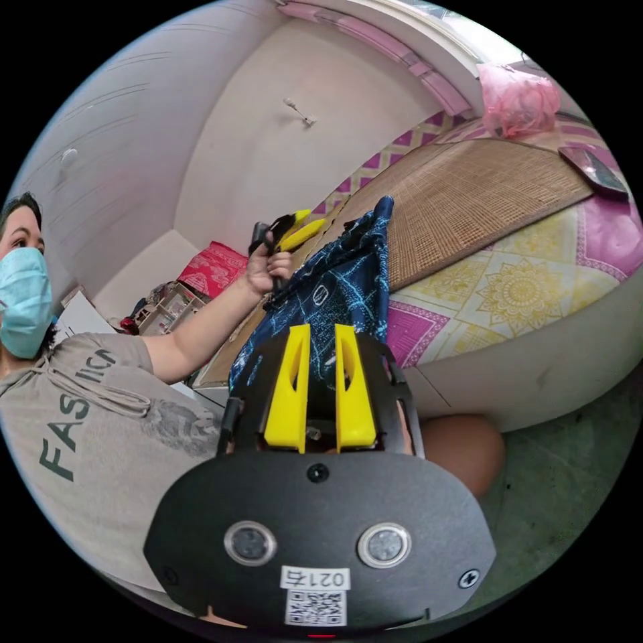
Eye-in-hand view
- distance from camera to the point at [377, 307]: 23.4 cm
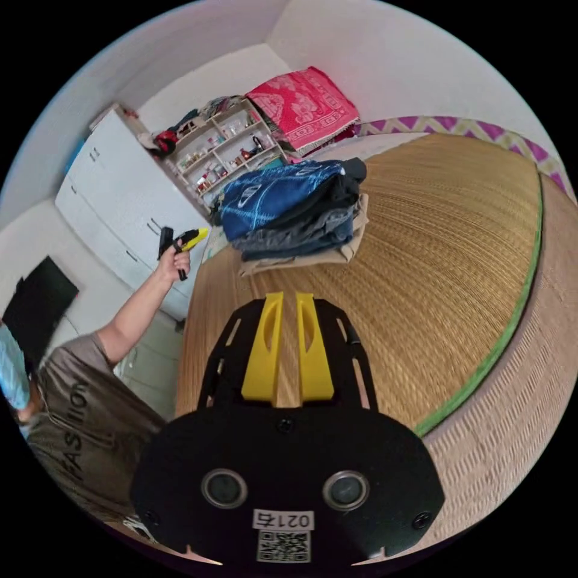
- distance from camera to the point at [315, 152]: 147.2 cm
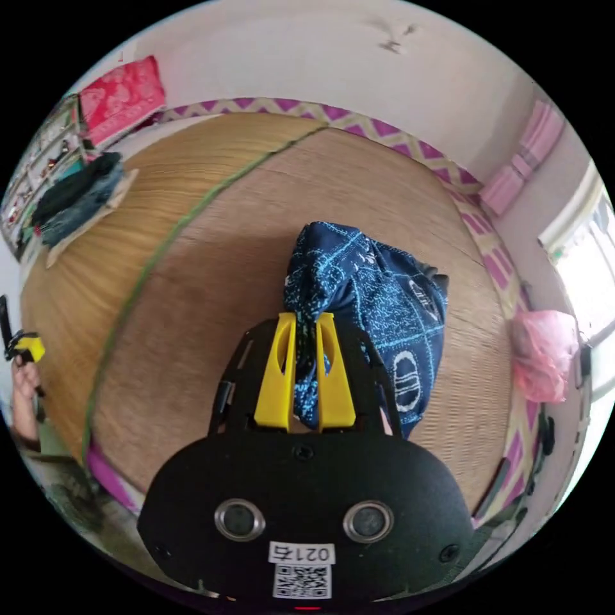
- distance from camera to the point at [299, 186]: 45.2 cm
